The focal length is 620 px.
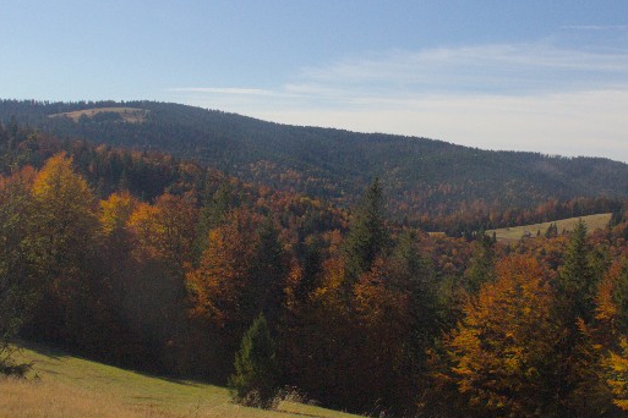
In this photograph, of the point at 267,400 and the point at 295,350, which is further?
the point at 295,350

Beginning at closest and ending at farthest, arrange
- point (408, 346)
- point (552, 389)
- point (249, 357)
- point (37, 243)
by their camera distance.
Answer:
point (37, 243)
point (249, 357)
point (552, 389)
point (408, 346)

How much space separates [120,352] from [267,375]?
23.3 metres

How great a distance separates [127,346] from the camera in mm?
53566

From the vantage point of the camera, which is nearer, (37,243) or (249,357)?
(37,243)

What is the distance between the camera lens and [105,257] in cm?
5504

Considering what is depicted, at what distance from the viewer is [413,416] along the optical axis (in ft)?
155

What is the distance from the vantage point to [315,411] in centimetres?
3115

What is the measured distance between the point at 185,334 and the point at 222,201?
1485 centimetres

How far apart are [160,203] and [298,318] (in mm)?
17645

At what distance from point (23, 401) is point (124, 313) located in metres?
39.3

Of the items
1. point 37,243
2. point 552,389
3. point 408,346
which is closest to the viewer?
point 37,243

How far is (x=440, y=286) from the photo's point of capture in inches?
2116

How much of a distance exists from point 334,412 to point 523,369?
16.6m

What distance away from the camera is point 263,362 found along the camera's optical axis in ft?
114

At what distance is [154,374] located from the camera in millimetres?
48273

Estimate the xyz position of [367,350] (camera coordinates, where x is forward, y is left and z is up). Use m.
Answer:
(49.32, -4.41, -11.15)

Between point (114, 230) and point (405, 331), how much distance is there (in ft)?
89.1

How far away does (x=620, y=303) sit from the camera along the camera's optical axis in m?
45.3

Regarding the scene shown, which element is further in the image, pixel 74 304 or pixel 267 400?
pixel 74 304

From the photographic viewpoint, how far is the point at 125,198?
2608 inches

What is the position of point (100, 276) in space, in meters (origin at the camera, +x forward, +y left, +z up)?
(54.48, 17.77, -5.67)

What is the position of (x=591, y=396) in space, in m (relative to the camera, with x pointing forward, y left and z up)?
(41.47, -19.09, -12.87)
